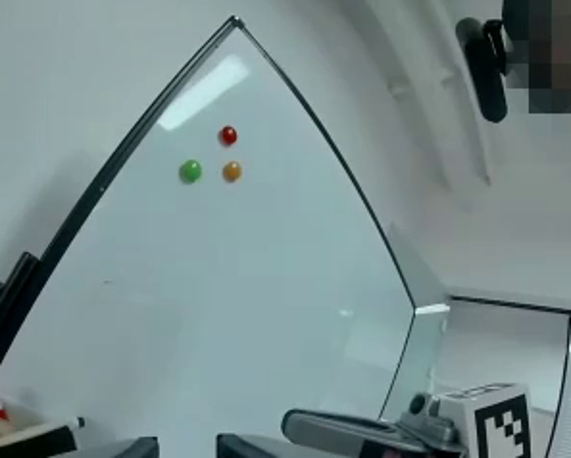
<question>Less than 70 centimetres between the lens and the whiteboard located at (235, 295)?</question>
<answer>yes</answer>
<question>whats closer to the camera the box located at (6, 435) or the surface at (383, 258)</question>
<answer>the box located at (6, 435)</answer>
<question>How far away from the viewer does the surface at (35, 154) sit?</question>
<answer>25.7 centimetres</answer>
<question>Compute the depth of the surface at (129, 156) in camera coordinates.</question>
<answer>34.7 centimetres</answer>
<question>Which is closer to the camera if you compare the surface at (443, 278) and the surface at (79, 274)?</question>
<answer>the surface at (79, 274)</answer>
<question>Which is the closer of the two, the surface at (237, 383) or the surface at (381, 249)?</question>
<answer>the surface at (237, 383)</answer>
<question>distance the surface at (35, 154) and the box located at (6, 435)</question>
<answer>31.8 centimetres</answer>
